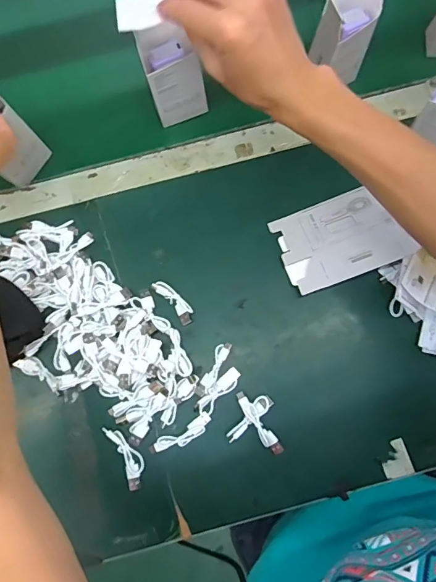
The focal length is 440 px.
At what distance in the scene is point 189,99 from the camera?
528mm

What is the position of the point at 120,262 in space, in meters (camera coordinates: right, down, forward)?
(-0.117, -0.034, 0.524)

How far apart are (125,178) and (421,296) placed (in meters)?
0.376

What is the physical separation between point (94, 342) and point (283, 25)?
352mm

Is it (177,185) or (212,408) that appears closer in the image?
(212,408)

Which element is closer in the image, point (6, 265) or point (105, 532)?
point (105, 532)

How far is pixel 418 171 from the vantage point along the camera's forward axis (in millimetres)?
348

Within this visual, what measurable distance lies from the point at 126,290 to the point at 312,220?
23.1 cm

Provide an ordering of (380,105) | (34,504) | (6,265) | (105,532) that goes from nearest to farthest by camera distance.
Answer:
(34,504) → (105,532) → (6,265) → (380,105)

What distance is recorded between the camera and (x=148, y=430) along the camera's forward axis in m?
0.478

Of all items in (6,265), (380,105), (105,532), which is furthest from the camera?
(380,105)

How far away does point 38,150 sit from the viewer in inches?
21.11

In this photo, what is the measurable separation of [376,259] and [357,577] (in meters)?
0.312

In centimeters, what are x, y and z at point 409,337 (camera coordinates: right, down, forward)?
(21.7, 5.2, 49.5)

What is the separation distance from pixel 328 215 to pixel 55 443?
406 millimetres

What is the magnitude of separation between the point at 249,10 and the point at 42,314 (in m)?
0.366

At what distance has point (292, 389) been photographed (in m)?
0.490

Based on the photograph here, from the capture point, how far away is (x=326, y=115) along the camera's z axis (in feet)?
1.221

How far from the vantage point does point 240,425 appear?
0.473m

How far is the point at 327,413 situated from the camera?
48.6 centimetres

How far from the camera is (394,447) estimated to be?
47.2cm

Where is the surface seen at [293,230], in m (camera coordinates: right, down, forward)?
(0.088, -0.072, 0.514)

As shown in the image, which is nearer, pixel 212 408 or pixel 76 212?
pixel 212 408
